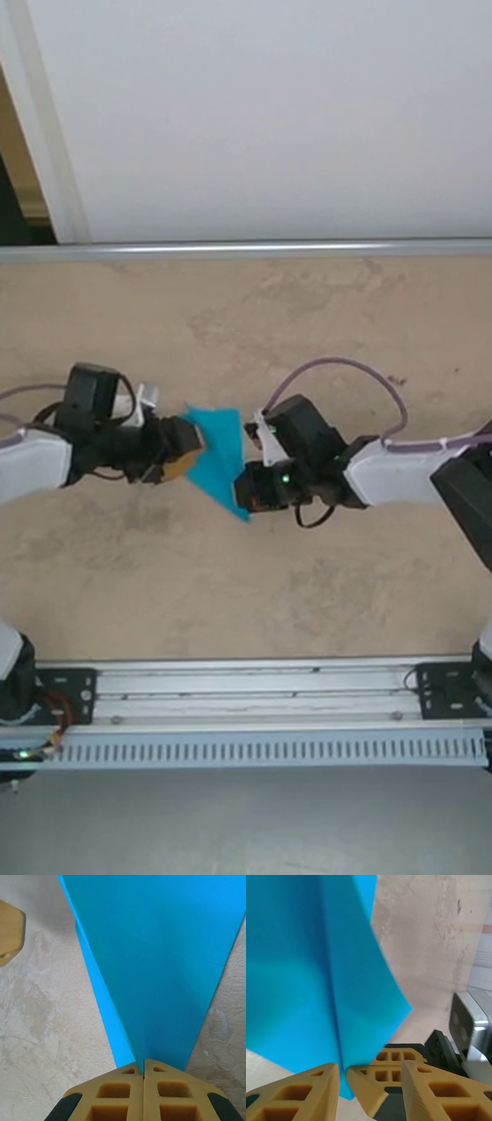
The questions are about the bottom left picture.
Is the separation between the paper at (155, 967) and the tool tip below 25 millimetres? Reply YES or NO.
NO
